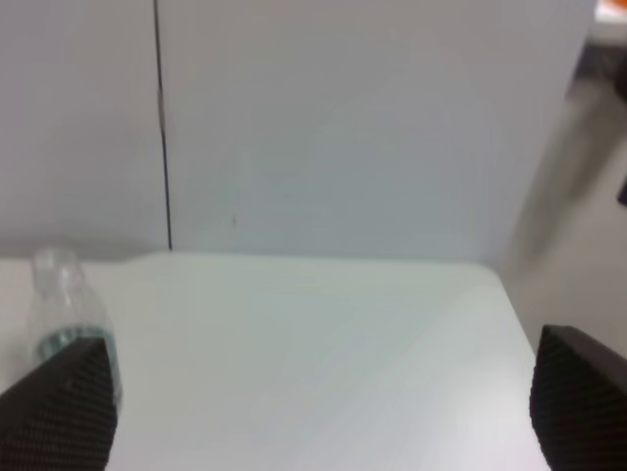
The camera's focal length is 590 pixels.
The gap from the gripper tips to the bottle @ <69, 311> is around 42.6 centimeters.
